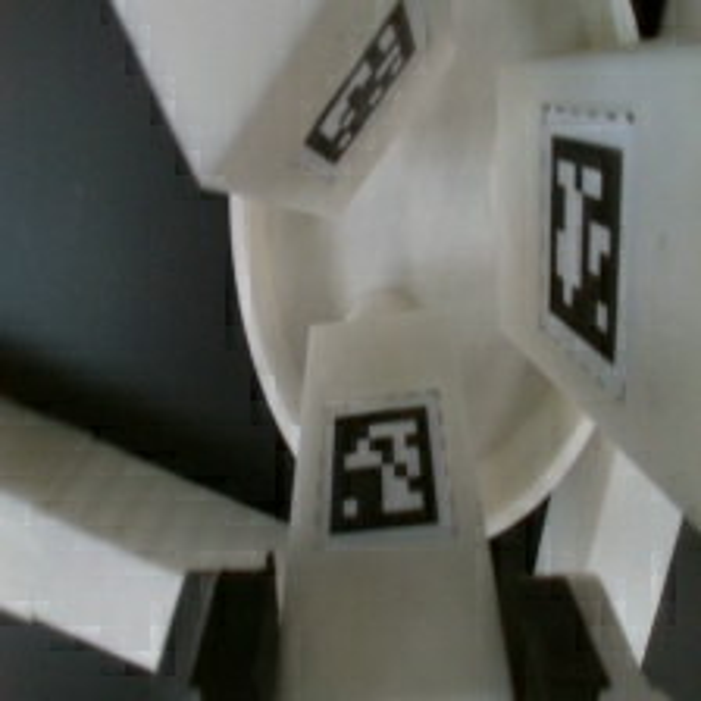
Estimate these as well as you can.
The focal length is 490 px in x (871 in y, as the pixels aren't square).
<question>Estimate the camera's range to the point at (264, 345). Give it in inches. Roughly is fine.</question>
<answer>That's 5 inches.</answer>
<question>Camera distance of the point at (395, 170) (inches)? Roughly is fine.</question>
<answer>6 inches, roughly.</answer>
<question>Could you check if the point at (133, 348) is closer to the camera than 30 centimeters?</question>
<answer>yes</answer>
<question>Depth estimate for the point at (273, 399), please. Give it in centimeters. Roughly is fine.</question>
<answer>It's roughly 14 centimeters from the lens.</answer>
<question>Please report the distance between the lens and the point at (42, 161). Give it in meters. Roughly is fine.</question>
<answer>About 0.15 meters from the camera.</answer>
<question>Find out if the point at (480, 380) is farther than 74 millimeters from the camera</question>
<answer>yes</answer>
